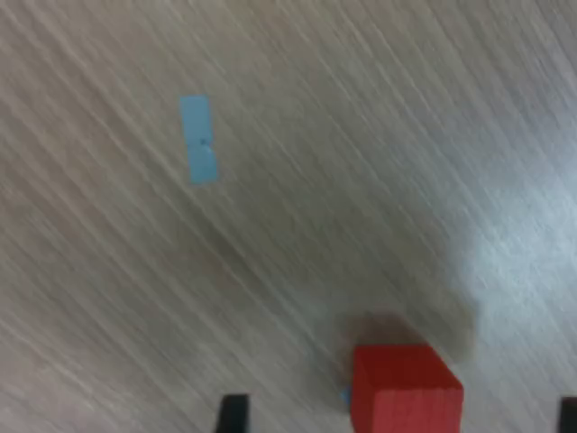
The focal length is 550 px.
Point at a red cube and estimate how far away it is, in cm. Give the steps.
Location: (406, 390)
Endpoints: (352, 388), (462, 388)
Size in the image = 462 − 352 = 110 px
Real size ≈ 3.2 cm
Distance = focal length × real size / size in the image = 550 × 3.2 / 110 = 16.0 cm
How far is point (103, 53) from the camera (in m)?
0.141
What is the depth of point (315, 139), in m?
0.152
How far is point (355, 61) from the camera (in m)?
0.148
